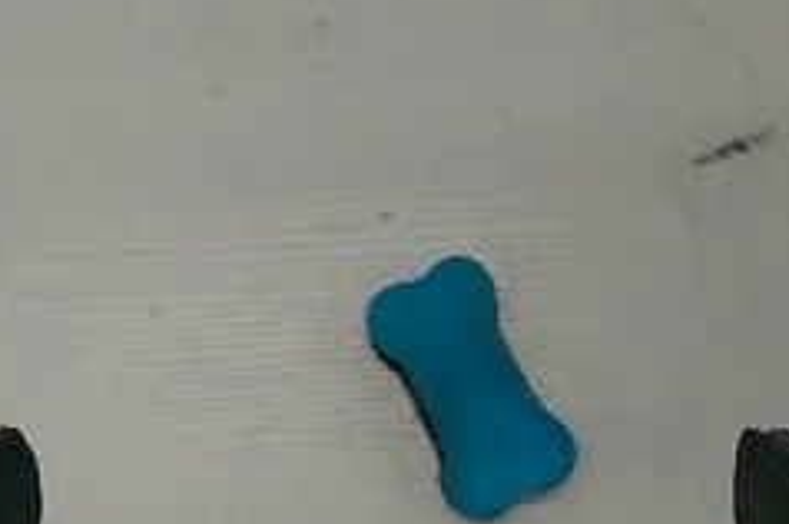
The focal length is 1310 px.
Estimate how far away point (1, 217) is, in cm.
39.3
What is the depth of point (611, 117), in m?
0.402
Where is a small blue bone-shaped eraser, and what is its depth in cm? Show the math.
Location: (502, 442)
Edge pixels: (415, 281), (525, 500)
Size in the image = sqrt((525 - 415)**2 + (500 - 281)**2) = 245 px
Real size ~ 6.9 cm
Depth = focal length * real size / size in the image = 1310 * 6.9 / 245 = 36.9 cm
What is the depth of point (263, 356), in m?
0.389
